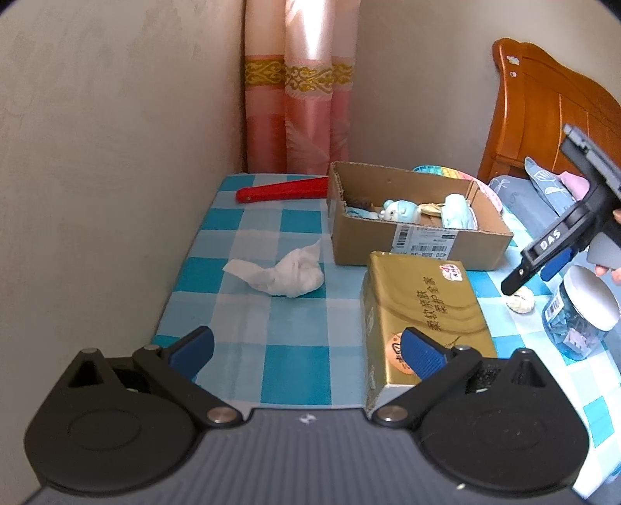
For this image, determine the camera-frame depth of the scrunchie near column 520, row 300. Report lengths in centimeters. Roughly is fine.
~28 cm.
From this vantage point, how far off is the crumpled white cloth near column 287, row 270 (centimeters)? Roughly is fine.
~27 cm.
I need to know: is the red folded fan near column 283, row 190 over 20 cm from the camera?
Yep.
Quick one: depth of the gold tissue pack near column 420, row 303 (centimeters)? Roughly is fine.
~21 cm.
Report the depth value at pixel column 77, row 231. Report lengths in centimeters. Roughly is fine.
~13 cm.
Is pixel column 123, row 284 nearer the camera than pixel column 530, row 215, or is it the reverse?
Pixel column 123, row 284.
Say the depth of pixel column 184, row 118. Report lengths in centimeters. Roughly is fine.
~28 cm.
